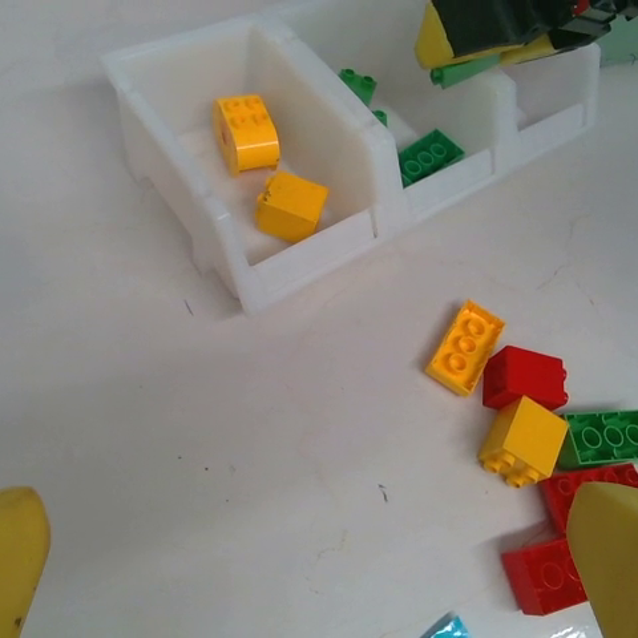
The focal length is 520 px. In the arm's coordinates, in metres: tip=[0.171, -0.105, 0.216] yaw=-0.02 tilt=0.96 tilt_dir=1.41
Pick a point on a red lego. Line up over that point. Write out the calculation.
Red lego: pixel (517, 372)
Going straight down, the gripper lands at: (233, 570)
Gap right in the image: about 0.167 m
Gap up in the image: about 0.109 m
Image right, in the arm's axes = (cos(yaw), sin(yaw)) = (cos(-0.02), sin(-0.02)) = (1.000, -0.020)
Image up, in the arm's axes = (-sin(yaw), cos(yaw)) = (0.020, 1.000)
Move = gap right * image right + gap up * image up = 0.167 * (1.000, -0.020) + 0.109 * (0.020, 1.000) = (0.169, 0.106) m
Goal = tip + move = (0.171, -0.105) + (0.169, 0.106) = (0.340, 0.001) m
Length of the move = sqrt(0.169^2 + 0.106^2) = 0.199 m
Lined up already (within 0.02 m)? 0.199 >= 0.02, so no
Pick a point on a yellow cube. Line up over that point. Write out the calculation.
Yellow cube: pixel (290, 206)
Going straight down, the gripper lands at: (233, 570)
Gap right in the image: about 0.024 m
Gap up in the image: about 0.215 m
Image right, in the arm's axes = (cos(yaw), sin(yaw)) = (cos(-0.02), sin(-0.02)) = (1.000, -0.020)
Image up, in the arm's axes = (-sin(yaw), cos(yaw)) = (0.020, 1.000)
Move = gap right * image right + gap up * image up = 0.024 * (1.000, -0.020) + 0.215 * (0.020, 1.000) = (0.028, 0.215) m
Goal = tip + move = (0.171, -0.105) + (0.028, 0.215) = (0.199, 0.110) m
Length of the move = sqrt(0.028^2 + 0.215^2) = 0.217 m
Lined up already (within 0.02 m)? 0.217 >= 0.02, so no
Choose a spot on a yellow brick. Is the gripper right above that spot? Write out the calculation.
Yellow brick: pixel (459, 362)
Going straight down, the gripper lands at: (233, 570)
Gap right in the image: about 0.141 m
Gap up in the image: about 0.124 m
Image right, in the arm's axes = (cos(yaw), sin(yaw)) = (cos(-0.02), sin(-0.02)) = (1.000, -0.020)
Image up, in the arm's axes = (-sin(yaw), cos(yaw)) = (0.020, 1.000)
Move = gap right * image right + gap up * image up = 0.141 * (1.000, -0.020) + 0.124 * (0.020, 1.000) = (0.143, 0.121) m
Goal = tip + move = (0.171, -0.105) + (0.143, 0.121) = (0.314, 0.016) m
Length of the move = sqrt(0.143^2 + 0.121^2) = 0.187 m
Lined up (within 0.02 m)? 0.187 >= 0.02, so no
